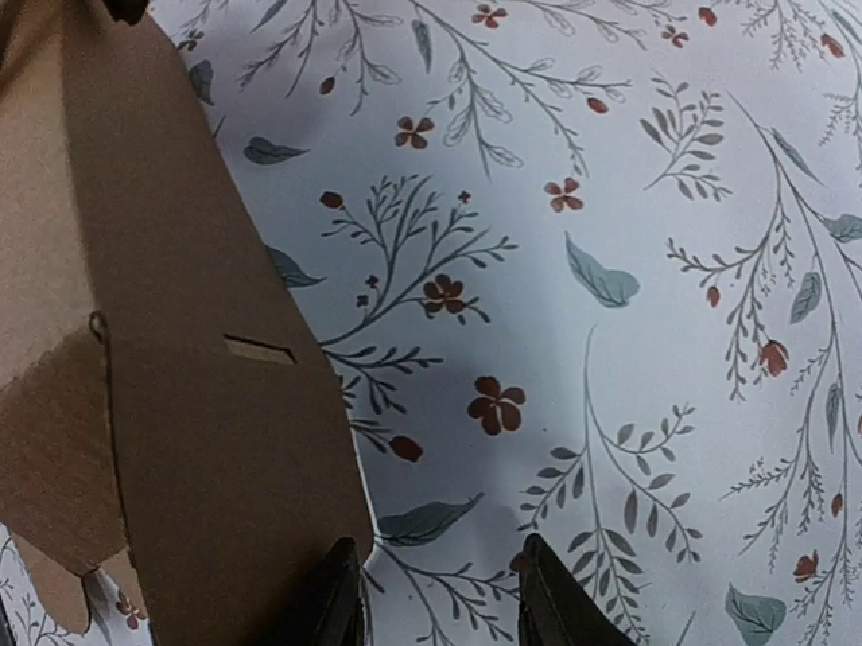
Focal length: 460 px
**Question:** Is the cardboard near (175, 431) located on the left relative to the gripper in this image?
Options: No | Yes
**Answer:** Yes

